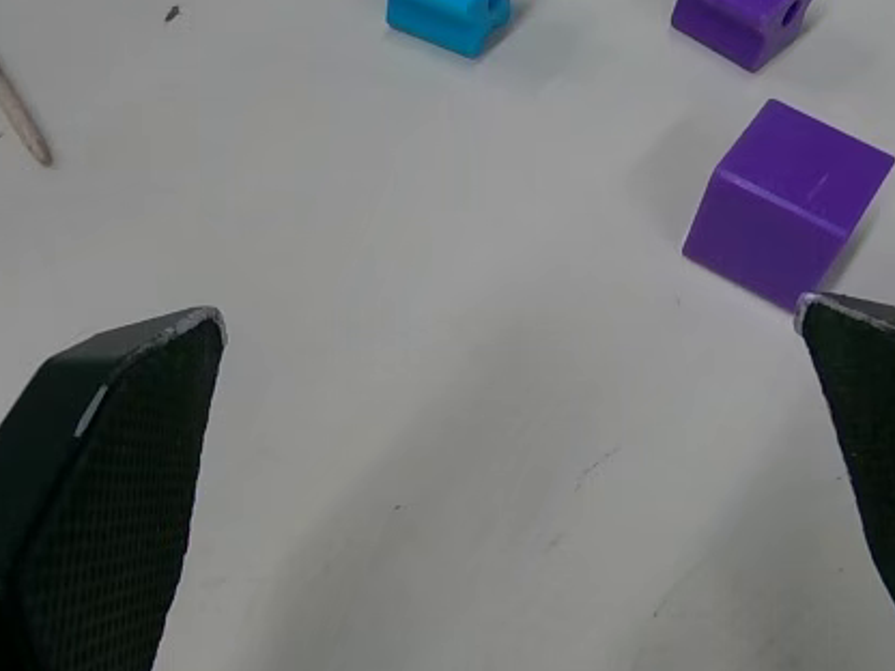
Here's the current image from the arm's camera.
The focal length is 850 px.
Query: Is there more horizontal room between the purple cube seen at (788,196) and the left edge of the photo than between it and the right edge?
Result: yes
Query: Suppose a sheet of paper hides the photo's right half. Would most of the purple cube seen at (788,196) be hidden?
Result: yes
